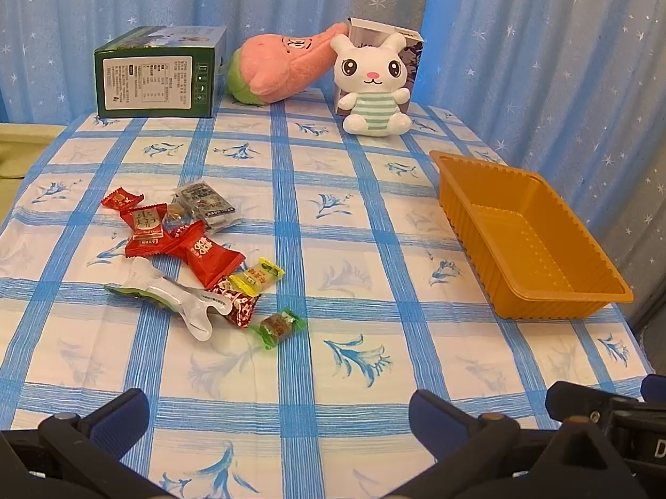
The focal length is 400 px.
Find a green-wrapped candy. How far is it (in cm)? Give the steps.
Pixel: (277, 327)
Endpoints: (260, 338), (296, 314)
Size in pixels = √((296 − 260)² + (338 − 314)²) = 43 px
True size ≈ 3.7 cm
Depth = focal length × true size / size in pixels = 400 × 3.7 / 43 = 34.4 cm
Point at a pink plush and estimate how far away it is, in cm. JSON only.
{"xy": [285, 68], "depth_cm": 62.3}
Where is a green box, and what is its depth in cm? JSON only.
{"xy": [157, 73], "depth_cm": 55.7}
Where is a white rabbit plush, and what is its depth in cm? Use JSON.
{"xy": [373, 87], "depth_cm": 58.0}
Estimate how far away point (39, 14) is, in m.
0.807
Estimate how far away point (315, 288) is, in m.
0.388
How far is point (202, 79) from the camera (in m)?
0.574
